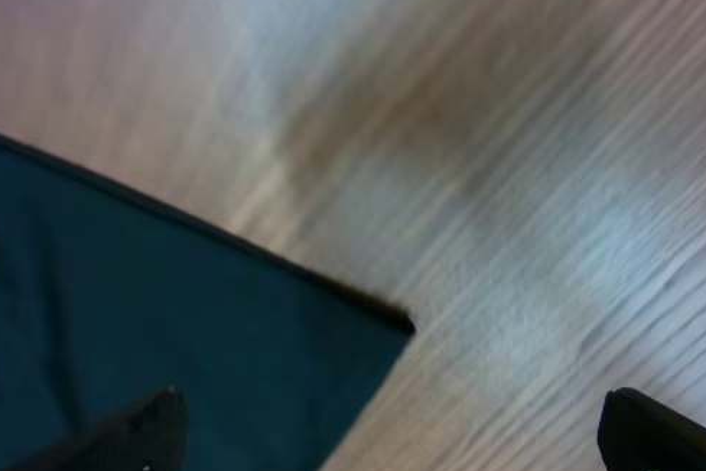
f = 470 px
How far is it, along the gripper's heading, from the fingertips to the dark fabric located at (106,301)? ~0.109 metres
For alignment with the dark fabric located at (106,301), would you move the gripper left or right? left
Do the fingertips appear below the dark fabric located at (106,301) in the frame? yes
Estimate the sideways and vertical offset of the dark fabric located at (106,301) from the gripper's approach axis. 0.132 metres left; 0.042 metres down
